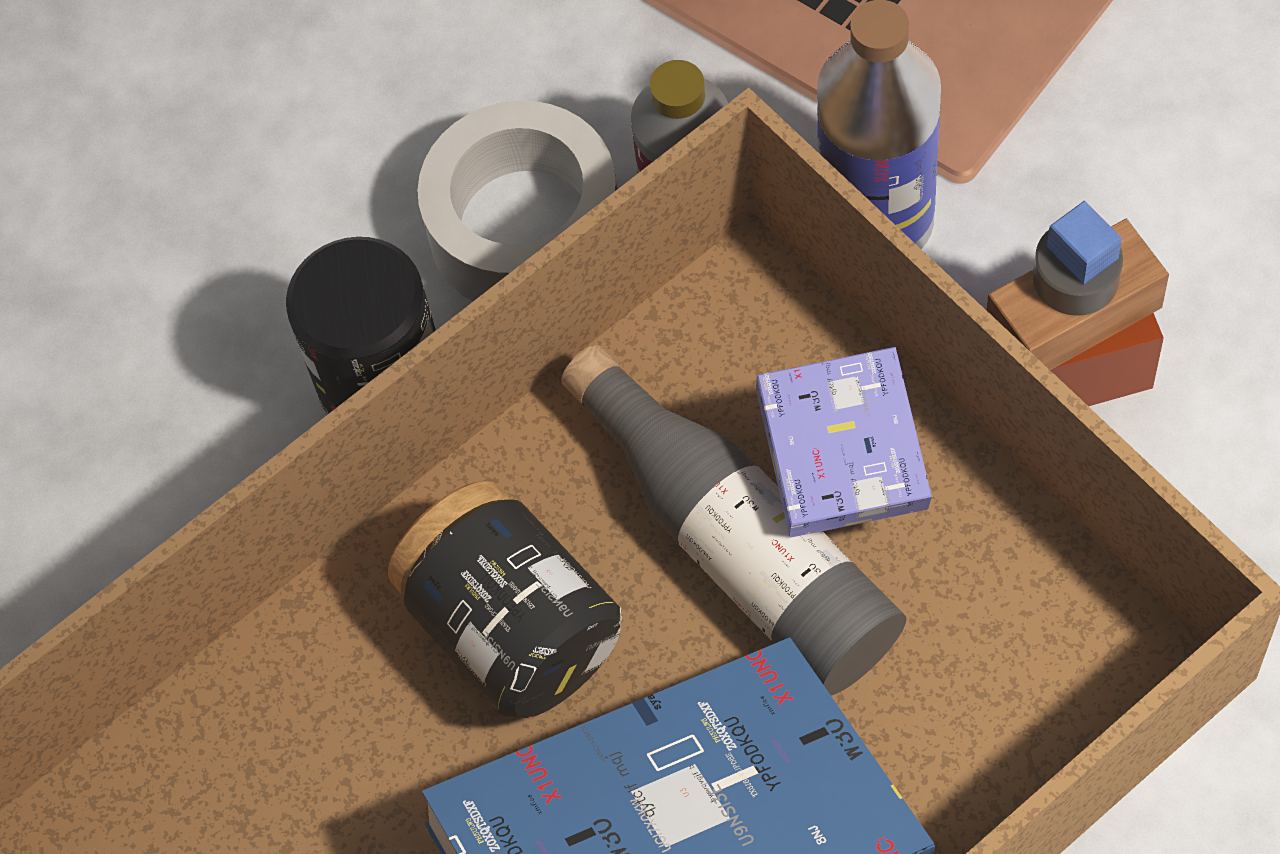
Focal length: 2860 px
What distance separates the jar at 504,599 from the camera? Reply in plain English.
The camera's distance to the jar at 504,599 comes out to 4.8 feet.
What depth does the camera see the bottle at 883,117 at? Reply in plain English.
The depth of the bottle at 883,117 is 4.9 feet.
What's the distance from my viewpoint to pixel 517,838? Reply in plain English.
The photo places pixel 517,838 at a depth of 4.6 feet.
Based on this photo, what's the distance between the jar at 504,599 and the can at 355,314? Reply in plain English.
Taking depth into account, the jar at 504,599 and the can at 355,314 are 0.6 feet apart.
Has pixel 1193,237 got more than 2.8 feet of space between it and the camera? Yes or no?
yes
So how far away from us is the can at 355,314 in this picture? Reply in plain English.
The can at 355,314 sits 5.0 feet from the camera.
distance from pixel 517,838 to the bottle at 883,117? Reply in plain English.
The 3D distance between pixel 517,838 and the bottle at 883,117 comes to 1.4 feet.
